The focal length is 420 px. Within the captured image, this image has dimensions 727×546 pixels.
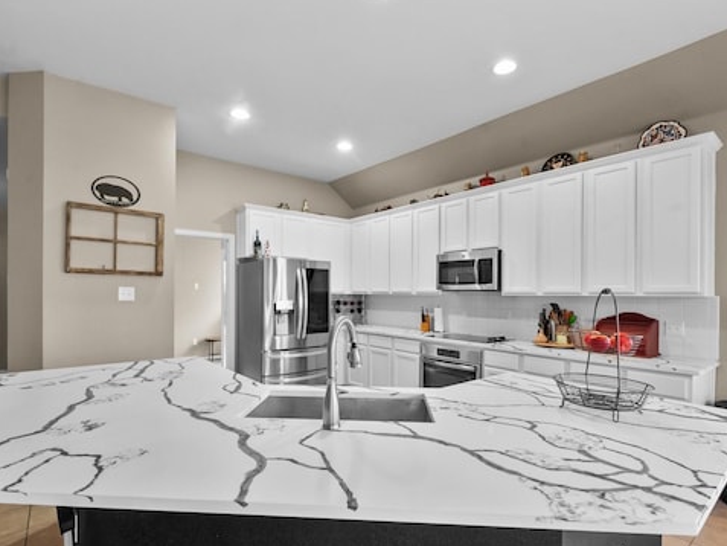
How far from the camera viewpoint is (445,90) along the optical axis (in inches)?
132

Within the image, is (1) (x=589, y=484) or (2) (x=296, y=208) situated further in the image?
(2) (x=296, y=208)

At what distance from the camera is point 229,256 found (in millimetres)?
4933

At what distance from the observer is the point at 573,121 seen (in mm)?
3513

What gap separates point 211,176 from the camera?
4.86 meters

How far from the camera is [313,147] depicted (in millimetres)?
4567

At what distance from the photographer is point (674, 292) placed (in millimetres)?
2831

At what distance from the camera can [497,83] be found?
126 inches

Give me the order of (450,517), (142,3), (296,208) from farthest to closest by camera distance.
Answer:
(296,208)
(142,3)
(450,517)

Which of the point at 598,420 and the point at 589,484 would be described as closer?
the point at 589,484

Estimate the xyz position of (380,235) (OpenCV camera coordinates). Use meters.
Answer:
(0.21, -0.45, 5.28)

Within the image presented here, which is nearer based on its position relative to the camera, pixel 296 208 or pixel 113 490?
pixel 113 490

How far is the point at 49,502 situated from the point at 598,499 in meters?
1.07

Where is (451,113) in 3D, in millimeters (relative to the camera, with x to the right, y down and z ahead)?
(775, -1386, 3765)

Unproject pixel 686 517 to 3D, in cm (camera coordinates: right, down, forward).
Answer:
(57, 44, 73)

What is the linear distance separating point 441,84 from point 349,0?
1.12 meters

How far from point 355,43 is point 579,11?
4.23 feet

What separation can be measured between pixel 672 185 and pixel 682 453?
2.48 meters

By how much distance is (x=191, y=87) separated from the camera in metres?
3.33

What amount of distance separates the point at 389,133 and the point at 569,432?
3.57 metres

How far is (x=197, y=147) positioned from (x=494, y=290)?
3.41m

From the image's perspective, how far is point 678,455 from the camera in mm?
1022

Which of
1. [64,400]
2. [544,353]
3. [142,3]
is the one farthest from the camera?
[544,353]
